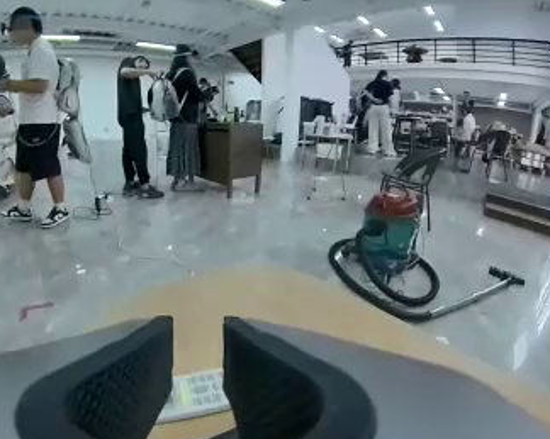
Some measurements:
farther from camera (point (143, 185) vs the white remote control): point (143, 185)
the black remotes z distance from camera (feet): can't see any black remotes
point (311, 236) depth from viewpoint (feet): 6.2
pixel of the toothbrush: toothbrush not found
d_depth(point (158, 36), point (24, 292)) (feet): 10.7
